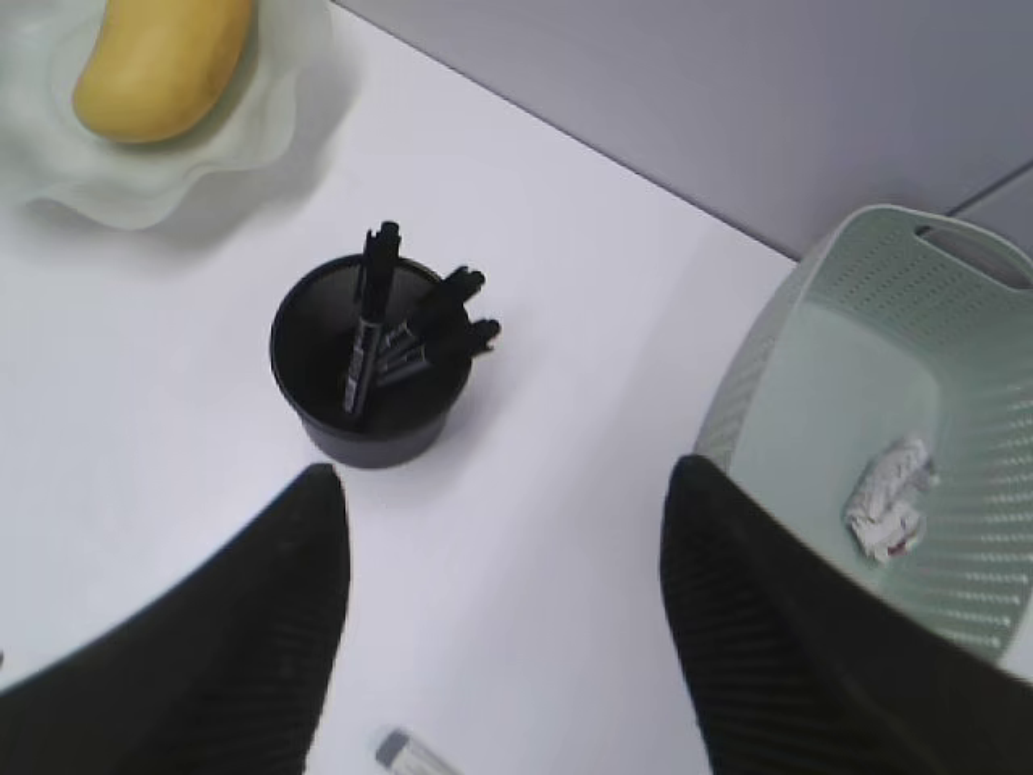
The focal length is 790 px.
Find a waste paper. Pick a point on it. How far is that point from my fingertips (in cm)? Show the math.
Where the fingertips would meet: pixel (512, 524), depth ~ 12.1 cm
Waste paper: pixel (888, 490), depth ~ 43.2 cm
Ahead = object depth - fingertip depth = 43.2 - 12.1 = 31.1 cm
Right of the fingertips ~ 20.1 cm
Down from the fingertips ~ 4.6 cm
Straight-line distance = sqrt(ahead**2 + right**2 + down**2) = sqrt(31.1**2 + 20.1**2 + 4.6**2) = 37.3 cm
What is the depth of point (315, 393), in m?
0.368
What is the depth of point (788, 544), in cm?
9.3
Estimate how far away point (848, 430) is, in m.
0.458
